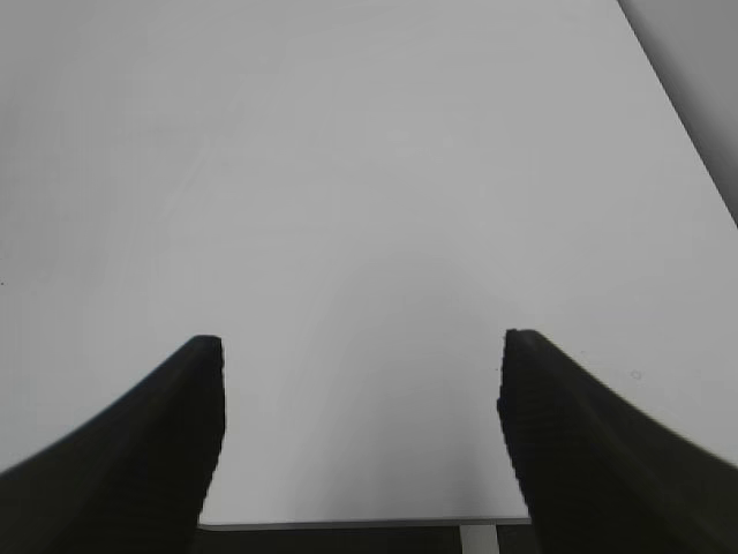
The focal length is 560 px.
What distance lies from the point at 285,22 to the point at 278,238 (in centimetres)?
29.6

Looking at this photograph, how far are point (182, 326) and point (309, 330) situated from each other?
87mm

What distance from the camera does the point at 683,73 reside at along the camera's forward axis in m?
0.561

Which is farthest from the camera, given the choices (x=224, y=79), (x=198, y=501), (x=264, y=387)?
(x=224, y=79)

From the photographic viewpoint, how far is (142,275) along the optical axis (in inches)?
16.26

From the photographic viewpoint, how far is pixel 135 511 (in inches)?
3.03

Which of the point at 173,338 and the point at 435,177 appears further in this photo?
the point at 435,177

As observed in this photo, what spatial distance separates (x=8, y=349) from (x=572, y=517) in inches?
15.54

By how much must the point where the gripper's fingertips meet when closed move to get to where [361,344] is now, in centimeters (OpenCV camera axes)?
(-0.6, 3.5, 26.3)

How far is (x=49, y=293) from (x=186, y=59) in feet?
0.920

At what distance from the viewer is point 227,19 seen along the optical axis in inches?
24.15

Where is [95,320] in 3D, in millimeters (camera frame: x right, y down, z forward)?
(-189, 44, 390)

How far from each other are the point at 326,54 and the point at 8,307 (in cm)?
36.6

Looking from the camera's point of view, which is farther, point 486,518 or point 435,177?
point 435,177

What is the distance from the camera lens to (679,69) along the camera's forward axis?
0.567 meters

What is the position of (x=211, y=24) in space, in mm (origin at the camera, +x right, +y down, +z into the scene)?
(-170, -245, 605)

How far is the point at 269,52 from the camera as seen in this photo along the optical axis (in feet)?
1.901

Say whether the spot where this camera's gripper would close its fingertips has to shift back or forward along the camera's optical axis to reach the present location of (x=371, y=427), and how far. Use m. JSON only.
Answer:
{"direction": "forward", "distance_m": 0.229}

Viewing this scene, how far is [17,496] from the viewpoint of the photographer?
0.217 feet

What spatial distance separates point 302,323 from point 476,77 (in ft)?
1.045

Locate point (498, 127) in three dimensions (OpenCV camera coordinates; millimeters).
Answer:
(116, -117, 517)

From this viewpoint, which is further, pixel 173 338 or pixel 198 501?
pixel 173 338

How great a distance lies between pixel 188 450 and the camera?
9.8cm

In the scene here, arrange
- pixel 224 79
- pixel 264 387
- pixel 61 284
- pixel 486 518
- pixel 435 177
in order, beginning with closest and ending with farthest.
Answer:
pixel 486 518 < pixel 264 387 < pixel 61 284 < pixel 435 177 < pixel 224 79

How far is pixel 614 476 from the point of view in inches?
2.89

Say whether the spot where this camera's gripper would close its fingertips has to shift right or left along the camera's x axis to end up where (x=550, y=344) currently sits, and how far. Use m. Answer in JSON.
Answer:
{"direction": "right", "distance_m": 0.035}

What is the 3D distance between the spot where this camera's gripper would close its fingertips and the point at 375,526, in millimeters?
238
